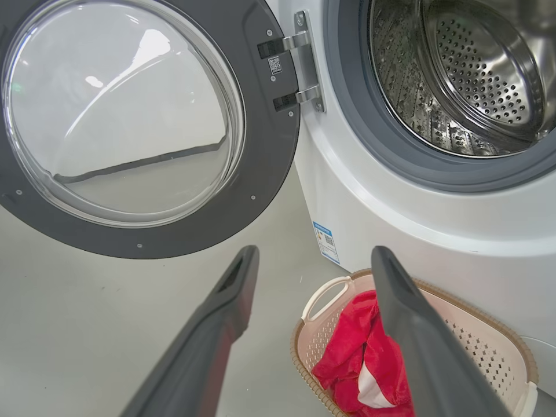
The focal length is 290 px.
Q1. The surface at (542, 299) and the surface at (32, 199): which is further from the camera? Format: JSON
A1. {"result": "surface at (32, 199)"}

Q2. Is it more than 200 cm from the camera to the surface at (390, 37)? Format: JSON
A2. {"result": false}

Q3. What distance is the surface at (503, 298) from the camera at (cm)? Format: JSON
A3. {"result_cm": 34.1}

